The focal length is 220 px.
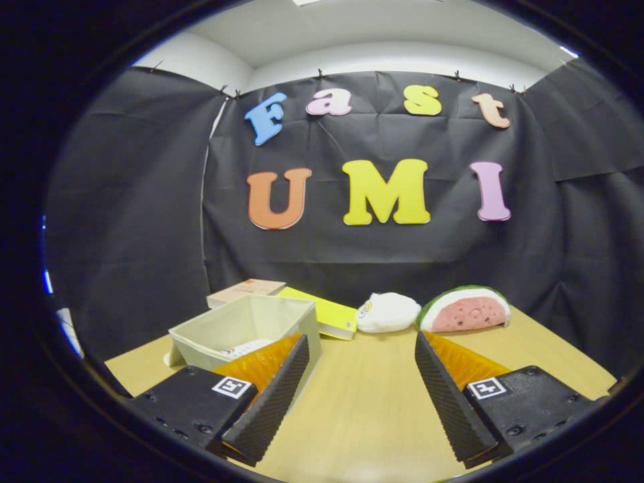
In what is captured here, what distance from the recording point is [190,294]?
87.0 cm

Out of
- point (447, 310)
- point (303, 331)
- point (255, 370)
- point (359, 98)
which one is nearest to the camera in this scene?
point (255, 370)

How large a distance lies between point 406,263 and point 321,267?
34.3 centimetres

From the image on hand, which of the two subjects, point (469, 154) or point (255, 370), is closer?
point (255, 370)

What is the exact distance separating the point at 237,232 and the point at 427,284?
86.7cm

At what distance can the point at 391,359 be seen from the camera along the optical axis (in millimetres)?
417

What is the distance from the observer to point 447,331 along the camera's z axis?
0.484m

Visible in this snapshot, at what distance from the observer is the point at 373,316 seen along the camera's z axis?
0.544 m

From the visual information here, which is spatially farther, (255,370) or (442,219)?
(442,219)

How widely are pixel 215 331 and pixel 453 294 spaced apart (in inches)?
23.98

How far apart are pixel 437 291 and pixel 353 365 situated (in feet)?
1.808

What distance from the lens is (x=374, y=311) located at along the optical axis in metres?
0.554

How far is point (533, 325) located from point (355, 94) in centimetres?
132.2

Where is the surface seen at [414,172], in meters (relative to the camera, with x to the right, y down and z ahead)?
(0.360, -0.326, 0.777)

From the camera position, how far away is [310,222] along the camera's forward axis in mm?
884

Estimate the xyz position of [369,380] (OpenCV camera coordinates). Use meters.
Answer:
(0.078, 0.321, 0.340)

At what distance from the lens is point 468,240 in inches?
28.30

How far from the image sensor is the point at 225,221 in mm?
943

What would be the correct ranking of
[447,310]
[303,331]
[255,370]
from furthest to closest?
[447,310] > [303,331] > [255,370]

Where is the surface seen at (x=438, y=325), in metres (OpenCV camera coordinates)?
(0.309, 0.269, 0.489)

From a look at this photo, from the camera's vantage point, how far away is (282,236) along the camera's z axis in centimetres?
91.2

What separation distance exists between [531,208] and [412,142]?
0.645 metres

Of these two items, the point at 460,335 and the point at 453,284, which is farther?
the point at 453,284
